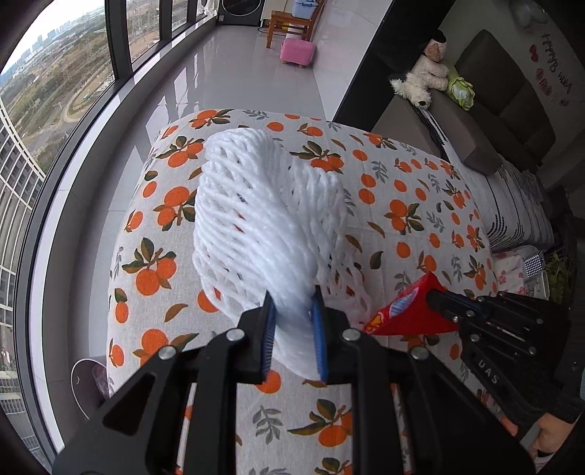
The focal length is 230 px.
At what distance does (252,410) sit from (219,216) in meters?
0.145

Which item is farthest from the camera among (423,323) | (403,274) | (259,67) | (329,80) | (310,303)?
(259,67)

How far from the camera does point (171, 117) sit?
1.048 metres

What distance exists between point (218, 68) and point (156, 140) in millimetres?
1727

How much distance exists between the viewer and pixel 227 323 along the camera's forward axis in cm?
15.6

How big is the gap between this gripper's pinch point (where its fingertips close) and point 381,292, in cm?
10.7

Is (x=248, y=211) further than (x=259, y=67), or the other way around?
(x=259, y=67)

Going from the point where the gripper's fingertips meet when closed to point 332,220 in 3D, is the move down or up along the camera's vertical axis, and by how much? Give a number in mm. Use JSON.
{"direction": "up", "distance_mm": 44}

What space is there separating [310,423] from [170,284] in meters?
0.162

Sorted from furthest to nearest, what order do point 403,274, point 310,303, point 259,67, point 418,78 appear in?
point 259,67, point 418,78, point 403,274, point 310,303

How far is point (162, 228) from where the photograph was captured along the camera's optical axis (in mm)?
178

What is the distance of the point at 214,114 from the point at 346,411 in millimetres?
356

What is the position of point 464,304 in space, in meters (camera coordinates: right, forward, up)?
(0.131, 0.130, -0.051)

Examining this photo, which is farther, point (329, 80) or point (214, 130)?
point (329, 80)

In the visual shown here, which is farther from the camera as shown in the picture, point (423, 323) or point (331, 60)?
point (331, 60)

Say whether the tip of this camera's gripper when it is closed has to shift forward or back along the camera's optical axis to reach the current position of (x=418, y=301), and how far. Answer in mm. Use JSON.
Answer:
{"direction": "forward", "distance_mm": 23}

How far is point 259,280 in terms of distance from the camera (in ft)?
0.339

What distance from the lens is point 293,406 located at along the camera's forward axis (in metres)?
0.139

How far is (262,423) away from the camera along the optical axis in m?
0.128

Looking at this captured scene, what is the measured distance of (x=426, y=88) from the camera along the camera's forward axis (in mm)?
786

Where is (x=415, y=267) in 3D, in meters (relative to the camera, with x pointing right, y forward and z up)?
(0.130, 0.216, -0.032)

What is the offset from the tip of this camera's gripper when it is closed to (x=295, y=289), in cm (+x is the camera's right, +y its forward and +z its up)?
(0.1, -3.2, 1.1)

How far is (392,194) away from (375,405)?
248 mm

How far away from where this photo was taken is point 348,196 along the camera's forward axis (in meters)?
0.232

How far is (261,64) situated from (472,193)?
183.0 centimetres

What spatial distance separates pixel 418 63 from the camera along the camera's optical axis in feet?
2.317

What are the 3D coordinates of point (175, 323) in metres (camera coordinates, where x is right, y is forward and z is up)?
(-0.092, 0.149, -0.068)
